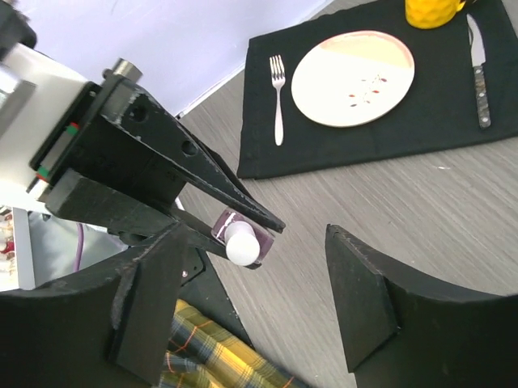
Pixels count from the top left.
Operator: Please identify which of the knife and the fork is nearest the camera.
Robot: The knife
